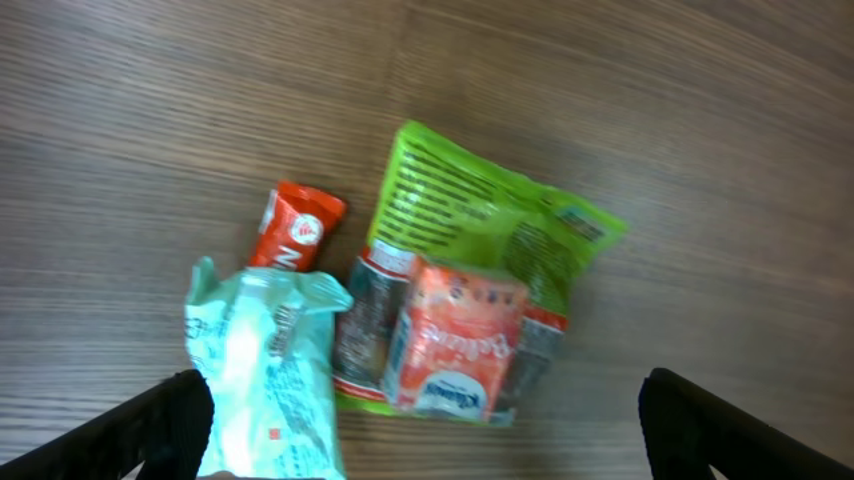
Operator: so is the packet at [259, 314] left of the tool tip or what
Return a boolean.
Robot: true
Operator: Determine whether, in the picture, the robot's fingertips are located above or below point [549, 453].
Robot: above
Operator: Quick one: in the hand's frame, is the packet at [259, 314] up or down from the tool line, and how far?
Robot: down by 3.4 cm
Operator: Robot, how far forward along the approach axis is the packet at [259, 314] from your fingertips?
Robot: 7.7 cm
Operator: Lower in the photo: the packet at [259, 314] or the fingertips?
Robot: the fingertips
